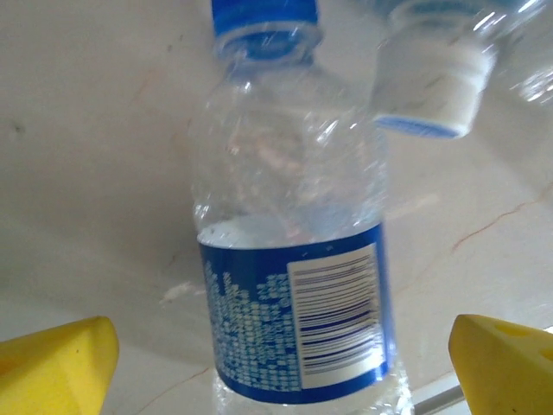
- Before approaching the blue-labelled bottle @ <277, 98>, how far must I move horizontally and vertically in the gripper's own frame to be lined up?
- 0.2 cm left, 5.9 cm up
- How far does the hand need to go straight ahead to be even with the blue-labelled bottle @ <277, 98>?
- 2.2 cm
